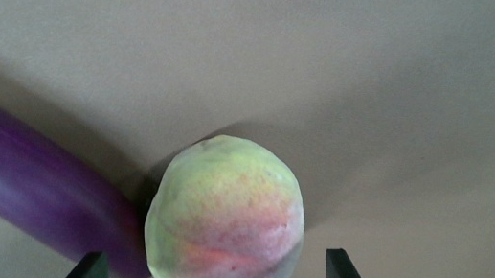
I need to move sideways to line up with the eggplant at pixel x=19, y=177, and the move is 8.5 cm to the left.
